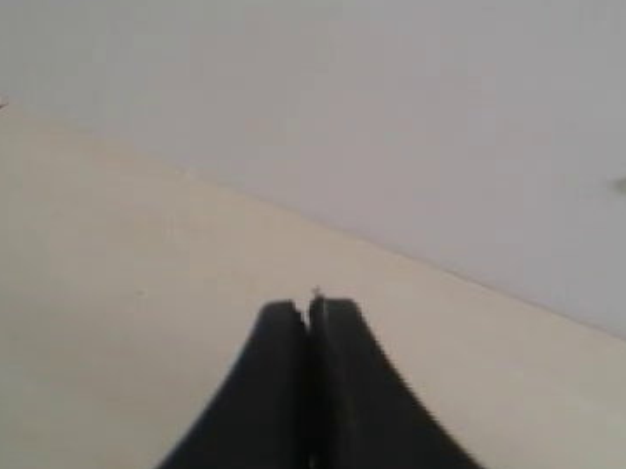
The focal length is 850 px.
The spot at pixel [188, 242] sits 63 centimetres from the camera.
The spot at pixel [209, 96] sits 69 centimetres from the camera.
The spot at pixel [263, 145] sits 70 centimetres from the camera.
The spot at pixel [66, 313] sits 51 centimetres from the camera.
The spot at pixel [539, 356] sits 64 centimetres from the camera.
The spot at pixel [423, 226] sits 70 centimetres from the camera.
